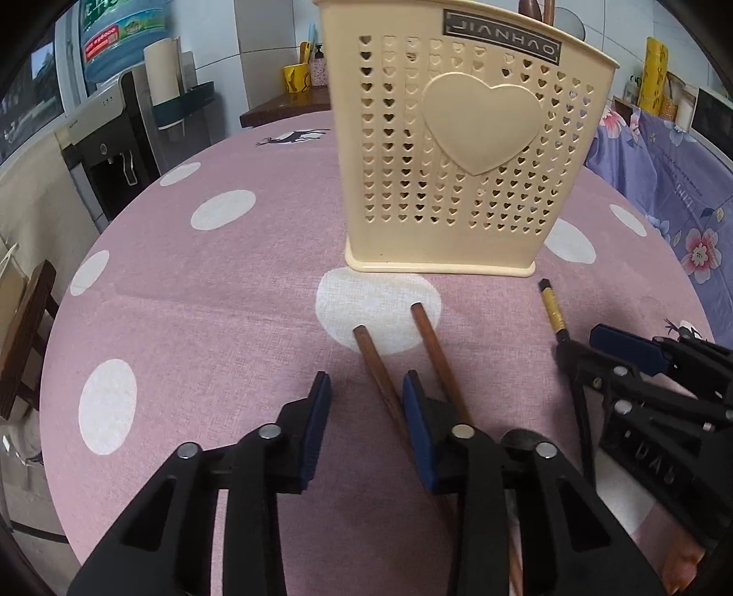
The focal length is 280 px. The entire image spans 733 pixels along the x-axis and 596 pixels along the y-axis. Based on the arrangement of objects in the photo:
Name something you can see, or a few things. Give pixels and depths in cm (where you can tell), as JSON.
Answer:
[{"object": "pink dotted tablecloth", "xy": [206, 298], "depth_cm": 16.4}, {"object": "water dispenser", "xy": [110, 151]}, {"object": "cream perforated utensil holder", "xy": [463, 151], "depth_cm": 10.8}]

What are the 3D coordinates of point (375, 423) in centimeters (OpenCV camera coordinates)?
(0.4, 5.2, 11.7)

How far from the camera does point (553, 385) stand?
123 mm

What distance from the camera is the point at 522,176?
115mm

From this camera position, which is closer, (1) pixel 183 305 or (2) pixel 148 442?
(2) pixel 148 442

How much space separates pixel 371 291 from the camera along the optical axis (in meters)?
0.163

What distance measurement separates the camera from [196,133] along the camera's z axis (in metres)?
0.585

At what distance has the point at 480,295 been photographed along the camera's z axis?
6.32 inches

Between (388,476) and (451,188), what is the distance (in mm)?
136

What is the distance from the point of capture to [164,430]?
11.0 cm

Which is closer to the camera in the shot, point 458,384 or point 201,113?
point 458,384

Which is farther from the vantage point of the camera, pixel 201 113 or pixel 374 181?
pixel 201 113

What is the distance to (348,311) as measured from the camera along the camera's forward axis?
0.155 m

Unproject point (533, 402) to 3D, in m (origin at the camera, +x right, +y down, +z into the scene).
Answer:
(0.085, 0.049, 0.119)

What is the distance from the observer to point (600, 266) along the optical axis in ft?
0.590

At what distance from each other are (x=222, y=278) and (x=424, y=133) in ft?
0.506

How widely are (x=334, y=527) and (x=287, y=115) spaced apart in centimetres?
74.6

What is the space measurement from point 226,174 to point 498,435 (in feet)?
1.207
